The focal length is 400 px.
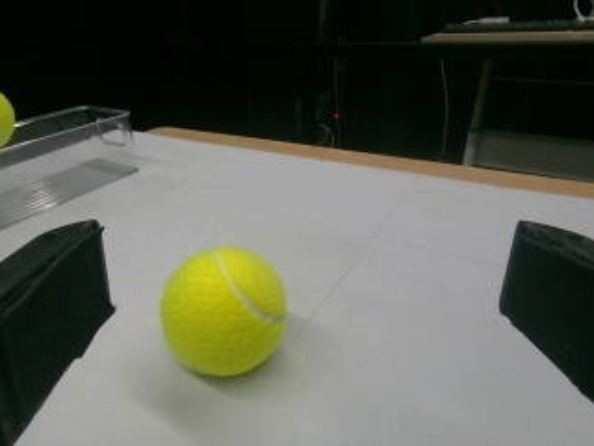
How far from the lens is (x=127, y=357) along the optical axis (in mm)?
227

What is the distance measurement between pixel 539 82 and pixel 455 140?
315 millimetres

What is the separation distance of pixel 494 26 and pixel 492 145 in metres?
0.502

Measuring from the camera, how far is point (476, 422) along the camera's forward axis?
0.193 m

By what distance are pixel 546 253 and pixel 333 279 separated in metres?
0.206

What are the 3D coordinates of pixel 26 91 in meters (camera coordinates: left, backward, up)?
(0.621, -0.881, 0.301)

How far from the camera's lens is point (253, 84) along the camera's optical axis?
1.454 metres

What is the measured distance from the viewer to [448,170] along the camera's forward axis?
0.490m

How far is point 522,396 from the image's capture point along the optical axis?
0.205 m

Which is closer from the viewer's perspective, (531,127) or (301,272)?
(301,272)

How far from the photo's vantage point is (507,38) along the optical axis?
1056 mm

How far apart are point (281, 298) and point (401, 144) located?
1540 mm

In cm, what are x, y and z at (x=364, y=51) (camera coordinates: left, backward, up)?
(-18.1, -110.6, 46.6)

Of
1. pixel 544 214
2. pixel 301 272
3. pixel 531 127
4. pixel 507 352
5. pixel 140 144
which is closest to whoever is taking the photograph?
pixel 507 352

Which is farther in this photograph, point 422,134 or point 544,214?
point 422,134

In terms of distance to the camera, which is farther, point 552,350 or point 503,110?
point 503,110

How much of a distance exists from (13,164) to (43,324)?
0.384m

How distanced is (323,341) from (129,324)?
4.89 inches

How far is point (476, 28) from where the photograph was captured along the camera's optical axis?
3.779 ft

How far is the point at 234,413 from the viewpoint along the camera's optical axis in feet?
0.641

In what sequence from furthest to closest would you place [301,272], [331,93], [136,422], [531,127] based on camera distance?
[331,93] → [531,127] → [301,272] → [136,422]

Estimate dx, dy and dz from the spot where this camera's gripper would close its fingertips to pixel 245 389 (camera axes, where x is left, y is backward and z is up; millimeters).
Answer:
(28, -95, -80)

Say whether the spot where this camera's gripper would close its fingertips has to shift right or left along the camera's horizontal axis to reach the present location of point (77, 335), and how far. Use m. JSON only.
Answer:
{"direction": "left", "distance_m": 0.043}

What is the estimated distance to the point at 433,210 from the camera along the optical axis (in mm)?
379

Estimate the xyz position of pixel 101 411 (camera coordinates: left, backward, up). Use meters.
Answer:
(0.098, -0.195, -0.095)

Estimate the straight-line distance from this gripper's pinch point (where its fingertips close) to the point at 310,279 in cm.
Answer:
18.0

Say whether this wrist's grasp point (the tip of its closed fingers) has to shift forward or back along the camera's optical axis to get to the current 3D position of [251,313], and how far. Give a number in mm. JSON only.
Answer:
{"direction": "forward", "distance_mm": 74}
